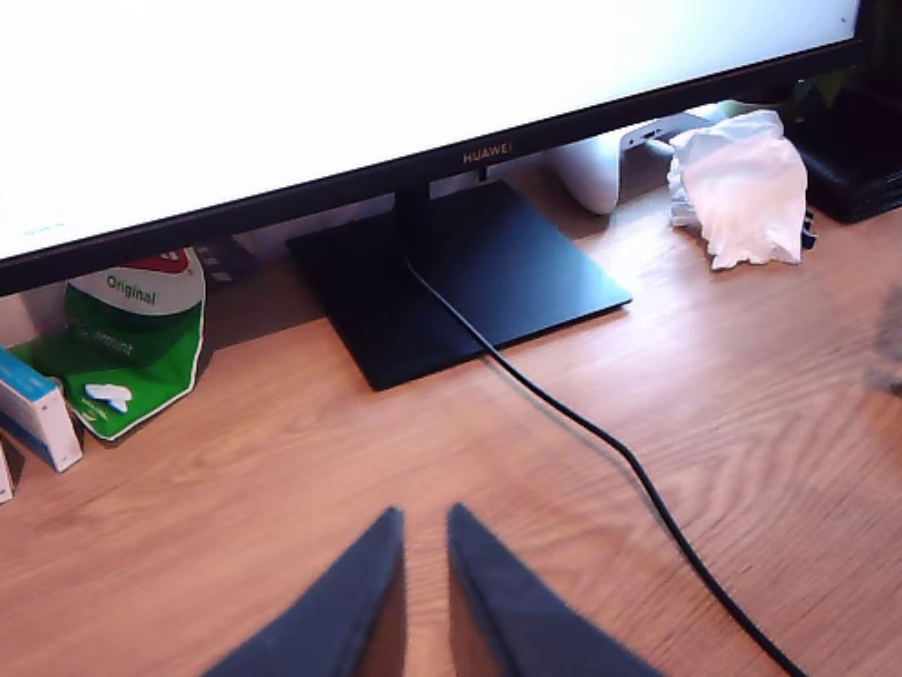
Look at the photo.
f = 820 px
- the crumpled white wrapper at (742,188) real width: 0.093 m
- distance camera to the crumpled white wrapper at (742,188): 0.574 m
